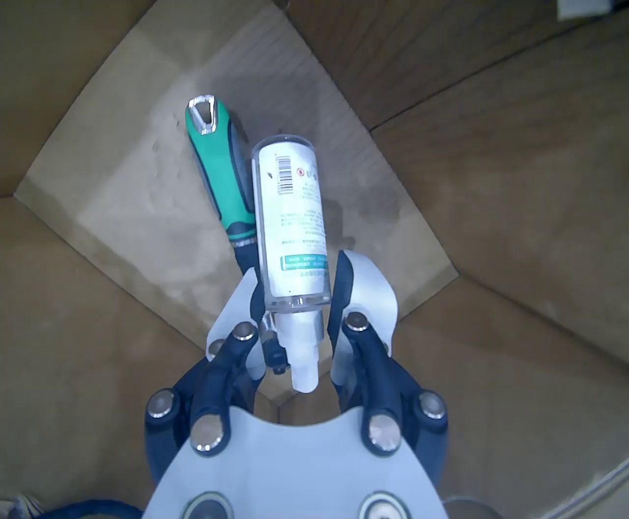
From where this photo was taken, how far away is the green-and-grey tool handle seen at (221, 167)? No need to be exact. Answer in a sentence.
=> The camera sees the green-and-grey tool handle seen at (221, 167) at a depth of 14 centimetres.
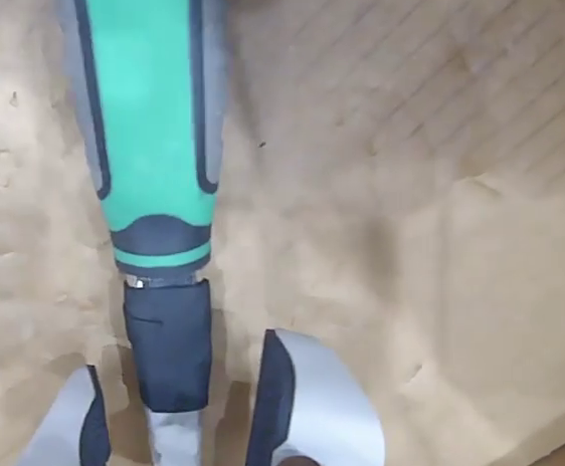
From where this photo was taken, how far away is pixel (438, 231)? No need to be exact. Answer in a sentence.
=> The camera sees pixel (438, 231) at a depth of 16 centimetres.
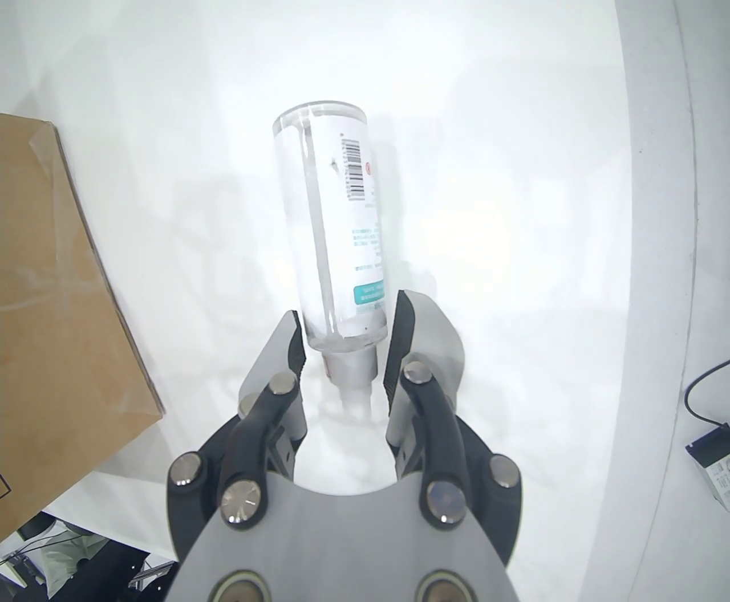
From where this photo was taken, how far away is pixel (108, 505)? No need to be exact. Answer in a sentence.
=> The camera sees pixel (108, 505) at a depth of 31 centimetres.
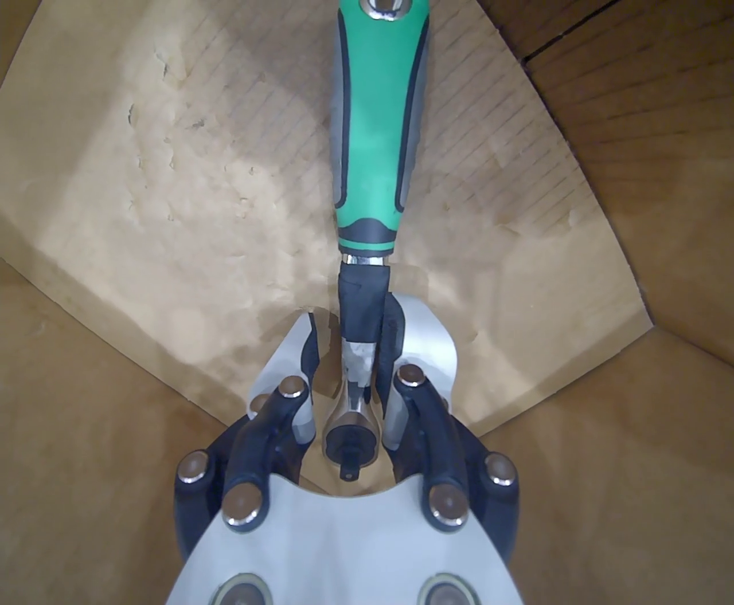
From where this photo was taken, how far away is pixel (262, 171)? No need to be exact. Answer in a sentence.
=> The camera sees pixel (262, 171) at a depth of 14 centimetres.
